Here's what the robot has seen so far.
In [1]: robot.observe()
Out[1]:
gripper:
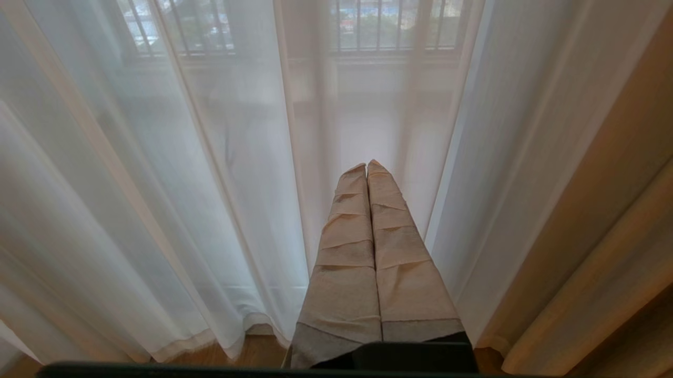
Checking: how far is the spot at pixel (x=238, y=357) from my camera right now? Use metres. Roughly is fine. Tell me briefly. Around 1.3 metres.
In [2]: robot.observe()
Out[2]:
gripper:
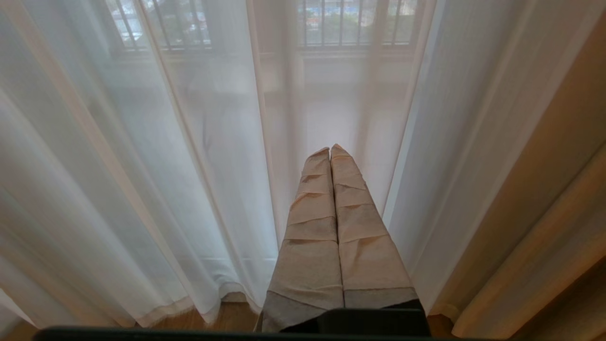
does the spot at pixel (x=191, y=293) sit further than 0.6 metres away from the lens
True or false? true
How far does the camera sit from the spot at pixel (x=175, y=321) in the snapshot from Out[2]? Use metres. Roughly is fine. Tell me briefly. Depth: 1.3 metres.
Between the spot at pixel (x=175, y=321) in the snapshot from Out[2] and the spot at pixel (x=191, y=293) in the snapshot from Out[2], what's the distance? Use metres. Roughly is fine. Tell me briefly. That's roughly 0.2 metres.
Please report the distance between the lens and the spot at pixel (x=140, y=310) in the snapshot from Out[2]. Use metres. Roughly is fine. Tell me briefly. Close to 1.2 metres.
